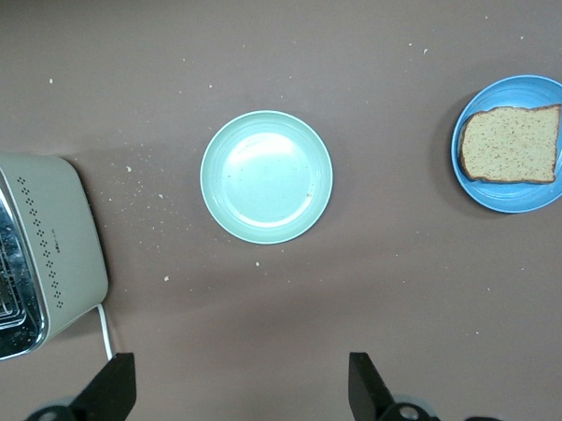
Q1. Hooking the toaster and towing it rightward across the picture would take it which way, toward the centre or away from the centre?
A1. toward the centre

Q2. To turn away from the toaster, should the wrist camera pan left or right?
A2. right

